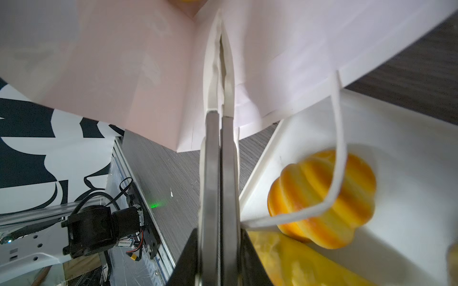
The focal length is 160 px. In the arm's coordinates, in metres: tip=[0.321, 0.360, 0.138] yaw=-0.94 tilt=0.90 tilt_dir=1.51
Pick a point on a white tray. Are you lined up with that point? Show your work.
White tray: pixel (406, 143)
Where the gripper would land, going straight down: (273, 206)
Error right in the picture: about 0.086 m
Error up in the picture: about 0.052 m
Picture right, in the arm's axes = (cos(yaw), sin(yaw)) = (cos(-0.94), sin(-0.94)) = (0.590, -0.808)
Picture up, in the arm's axes = (-sin(yaw), cos(yaw)) = (0.808, 0.590)
Move = error right * picture right + error up * picture up = 0.086 * (0.590, -0.808) + 0.052 * (0.808, 0.590) = (0.093, -0.039) m
Goal = tip + move = (0.321, 0.360) + (0.093, -0.039) = (0.414, 0.321) m
Distance to move = sqrt(0.093^2 + (-0.039)^2) = 0.101 m
Lined up (within 0.02 m)? 0.101 >= 0.02, so no
